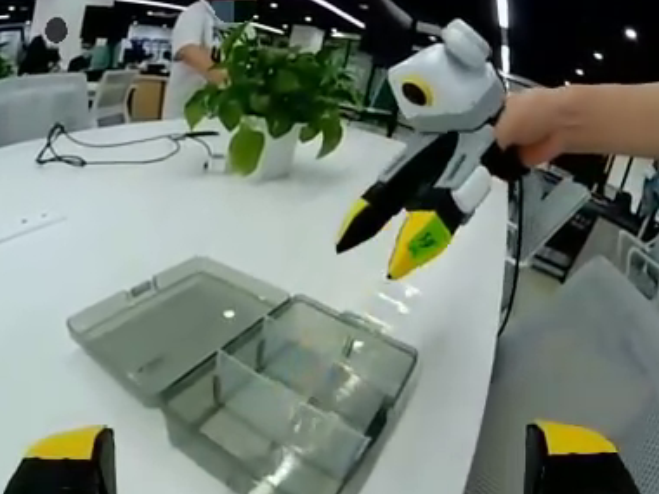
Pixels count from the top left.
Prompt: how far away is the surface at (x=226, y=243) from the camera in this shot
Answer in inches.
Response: The surface at (x=226, y=243) sits about 17.9 in away.

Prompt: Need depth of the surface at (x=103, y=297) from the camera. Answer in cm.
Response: The surface at (x=103, y=297) sits about 30.5 cm away.

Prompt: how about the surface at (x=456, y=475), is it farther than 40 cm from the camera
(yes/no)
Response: No

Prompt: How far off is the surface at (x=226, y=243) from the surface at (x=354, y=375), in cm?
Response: Best guess: 24.9 cm.

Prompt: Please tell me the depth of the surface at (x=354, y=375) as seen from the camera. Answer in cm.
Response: Looks like 29.4 cm.

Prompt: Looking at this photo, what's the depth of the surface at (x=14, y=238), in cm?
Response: Somewhere near 34.4 cm.

